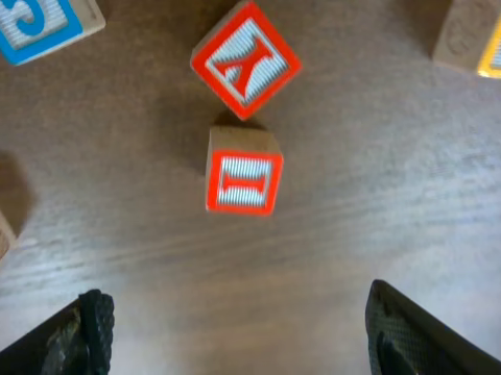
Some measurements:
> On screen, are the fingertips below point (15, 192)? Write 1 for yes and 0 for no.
1.
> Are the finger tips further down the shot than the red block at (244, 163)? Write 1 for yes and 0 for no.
1.
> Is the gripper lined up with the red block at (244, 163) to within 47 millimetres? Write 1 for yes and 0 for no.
1
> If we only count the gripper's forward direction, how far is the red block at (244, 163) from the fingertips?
Something like 61 millimetres.
